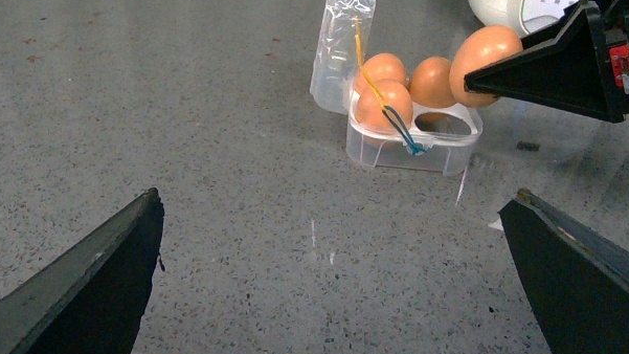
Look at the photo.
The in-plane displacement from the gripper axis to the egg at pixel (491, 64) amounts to 4.4 in to the right and 1.2 in down.
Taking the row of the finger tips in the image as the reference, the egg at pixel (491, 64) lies above it.
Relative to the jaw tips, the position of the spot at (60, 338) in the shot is lower.
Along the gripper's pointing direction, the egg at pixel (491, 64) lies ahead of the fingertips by 6.3 in.
